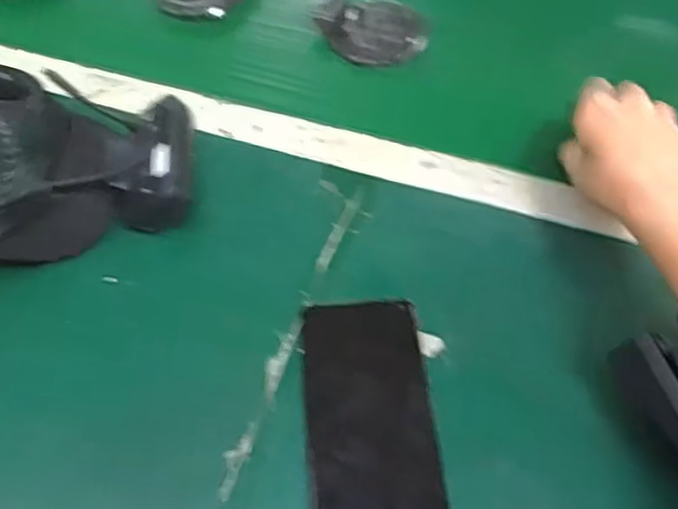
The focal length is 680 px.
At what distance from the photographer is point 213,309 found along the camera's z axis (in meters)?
0.47

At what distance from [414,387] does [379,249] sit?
0.12 m

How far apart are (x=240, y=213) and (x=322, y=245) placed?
0.223 ft

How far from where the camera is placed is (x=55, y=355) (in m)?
0.44

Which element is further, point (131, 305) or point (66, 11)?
point (66, 11)

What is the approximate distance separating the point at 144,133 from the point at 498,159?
0.89 m

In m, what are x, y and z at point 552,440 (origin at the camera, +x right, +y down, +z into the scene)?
(0.124, 0.108, 0.406)

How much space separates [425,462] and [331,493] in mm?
54

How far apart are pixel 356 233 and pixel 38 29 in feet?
1.40

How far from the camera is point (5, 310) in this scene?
1.455 feet

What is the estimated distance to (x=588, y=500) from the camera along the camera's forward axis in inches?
15.39

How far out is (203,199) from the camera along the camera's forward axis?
506 millimetres

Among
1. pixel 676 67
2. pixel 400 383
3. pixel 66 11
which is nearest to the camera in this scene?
pixel 400 383

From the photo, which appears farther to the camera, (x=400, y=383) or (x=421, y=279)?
(x=421, y=279)

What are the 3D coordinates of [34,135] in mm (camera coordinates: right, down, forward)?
(-205, -80, 445)

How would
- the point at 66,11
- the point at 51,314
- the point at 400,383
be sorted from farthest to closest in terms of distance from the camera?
the point at 66,11
the point at 51,314
the point at 400,383

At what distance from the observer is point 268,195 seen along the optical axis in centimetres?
51.0

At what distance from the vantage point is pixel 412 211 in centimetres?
50.0

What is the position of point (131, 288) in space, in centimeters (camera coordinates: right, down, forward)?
(-14.5, 2.4, 46.5)

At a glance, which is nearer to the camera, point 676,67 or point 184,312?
point 184,312

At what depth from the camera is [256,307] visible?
1.531ft

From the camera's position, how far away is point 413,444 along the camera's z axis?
0.39m

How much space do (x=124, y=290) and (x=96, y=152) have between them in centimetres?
10.0
